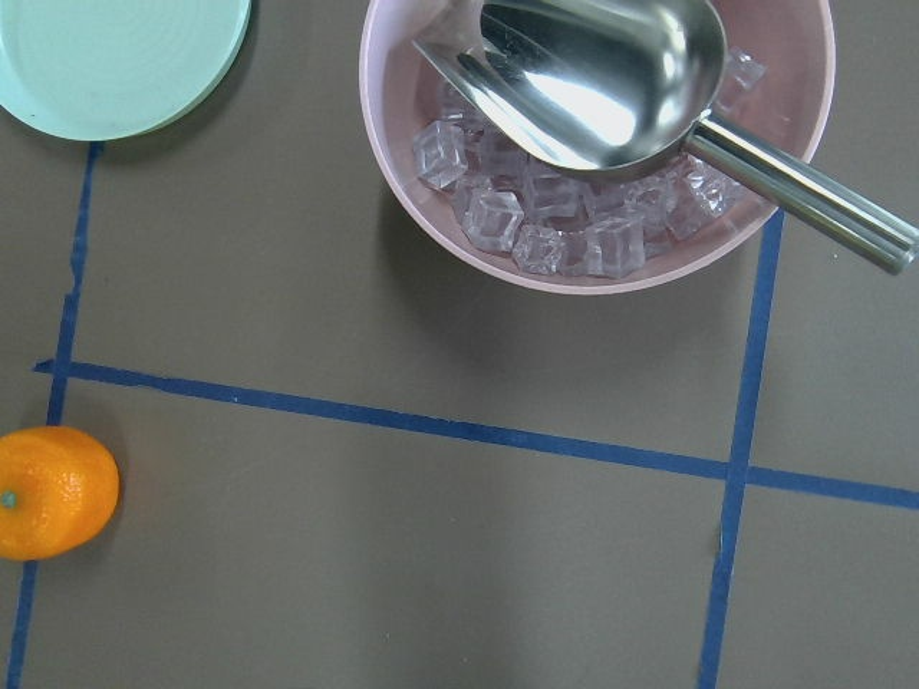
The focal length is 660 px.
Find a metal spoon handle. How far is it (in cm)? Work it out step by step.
Pixel: (853, 221)
Endpoints: (791, 213), (815, 172)
Size in the image = √((815 - 791)² + (213 - 172)²) = 48 px
Physical size ≈ 1.7 cm
Distance from the camera = focal length · physical size / size in the image = 660 · 1.7 / 48 = 23.4 cm
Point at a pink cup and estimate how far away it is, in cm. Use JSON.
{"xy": [786, 35], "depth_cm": 30.5}
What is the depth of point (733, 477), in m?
0.367
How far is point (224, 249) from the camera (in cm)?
40.0
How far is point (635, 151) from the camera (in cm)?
28.9
